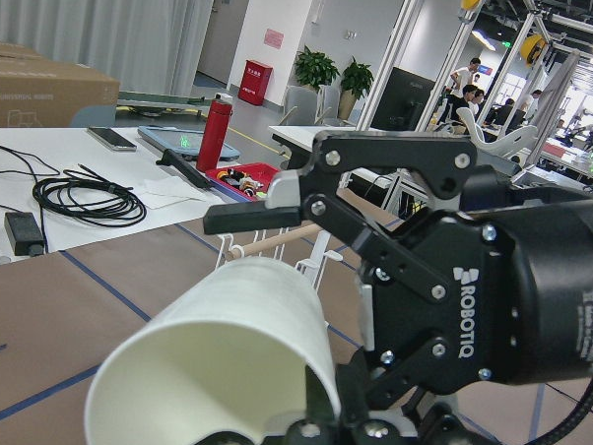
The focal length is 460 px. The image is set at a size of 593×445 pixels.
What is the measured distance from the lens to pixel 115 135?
56.78 inches

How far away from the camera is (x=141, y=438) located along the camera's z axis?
16.1 cm

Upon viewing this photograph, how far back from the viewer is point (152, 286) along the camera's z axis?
2.339 feet

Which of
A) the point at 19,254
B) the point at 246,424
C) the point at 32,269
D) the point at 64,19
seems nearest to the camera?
the point at 246,424

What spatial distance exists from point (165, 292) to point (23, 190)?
0.51 metres

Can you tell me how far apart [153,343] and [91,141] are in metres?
1.33

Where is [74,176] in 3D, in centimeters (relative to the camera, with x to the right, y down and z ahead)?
(-52.9, -10.9, 109.7)

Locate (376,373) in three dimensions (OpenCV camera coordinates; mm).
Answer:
(33, 62, 186)

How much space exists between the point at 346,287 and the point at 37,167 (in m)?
0.79

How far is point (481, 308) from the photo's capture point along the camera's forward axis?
0.585 feet

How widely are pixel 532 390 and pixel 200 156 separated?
3.488 feet

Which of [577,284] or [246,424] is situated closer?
[577,284]

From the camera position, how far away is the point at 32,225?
0.84m

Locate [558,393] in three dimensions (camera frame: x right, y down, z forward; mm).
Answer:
(472, 308, 811)

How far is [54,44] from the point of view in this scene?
11.496 feet

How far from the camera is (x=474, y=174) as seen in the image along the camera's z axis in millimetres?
214

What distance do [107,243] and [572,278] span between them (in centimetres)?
74.5

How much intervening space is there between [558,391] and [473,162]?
2.735 feet

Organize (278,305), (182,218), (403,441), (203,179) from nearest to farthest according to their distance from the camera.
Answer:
(403,441) < (278,305) < (182,218) < (203,179)

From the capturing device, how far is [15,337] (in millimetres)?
540

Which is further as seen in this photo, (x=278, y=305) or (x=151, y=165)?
(x=151, y=165)

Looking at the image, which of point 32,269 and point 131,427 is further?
point 32,269

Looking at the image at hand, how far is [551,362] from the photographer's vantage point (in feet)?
0.53
